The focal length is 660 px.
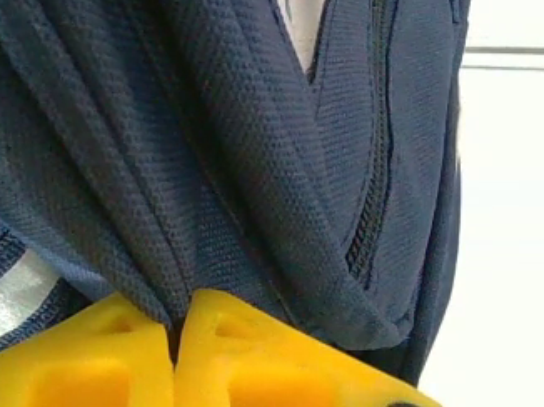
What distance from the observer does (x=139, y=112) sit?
77mm

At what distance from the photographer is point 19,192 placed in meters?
0.07

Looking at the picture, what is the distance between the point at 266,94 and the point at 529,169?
0.69m

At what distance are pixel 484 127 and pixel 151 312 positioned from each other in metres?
0.72

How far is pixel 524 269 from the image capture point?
688 millimetres

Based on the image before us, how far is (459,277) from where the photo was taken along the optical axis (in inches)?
27.74

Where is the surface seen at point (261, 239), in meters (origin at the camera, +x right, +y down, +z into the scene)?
(-0.002, 0.005, 0.103)

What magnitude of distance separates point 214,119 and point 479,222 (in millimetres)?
670

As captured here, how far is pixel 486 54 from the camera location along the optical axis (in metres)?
0.76

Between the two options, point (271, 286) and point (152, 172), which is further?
point (271, 286)

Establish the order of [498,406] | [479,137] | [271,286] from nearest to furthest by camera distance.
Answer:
[271,286]
[498,406]
[479,137]

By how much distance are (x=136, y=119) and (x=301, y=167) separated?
2.8 cm

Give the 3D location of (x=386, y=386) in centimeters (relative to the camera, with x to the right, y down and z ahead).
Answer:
(1.1, 1.9, 7.3)

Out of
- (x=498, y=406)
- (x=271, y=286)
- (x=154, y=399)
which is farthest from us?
(x=498, y=406)

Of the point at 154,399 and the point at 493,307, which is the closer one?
the point at 154,399

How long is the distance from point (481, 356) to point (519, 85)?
29.5 cm

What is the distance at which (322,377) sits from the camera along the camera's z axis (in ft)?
0.24

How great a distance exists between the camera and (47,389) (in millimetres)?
71

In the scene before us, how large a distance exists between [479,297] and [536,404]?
10.3 centimetres

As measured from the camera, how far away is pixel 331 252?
4.26 inches

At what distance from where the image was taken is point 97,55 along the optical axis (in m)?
0.07

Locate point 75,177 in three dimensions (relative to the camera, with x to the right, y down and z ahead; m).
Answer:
(-0.023, -0.003, 0.074)

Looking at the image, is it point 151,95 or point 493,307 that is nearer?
point 151,95
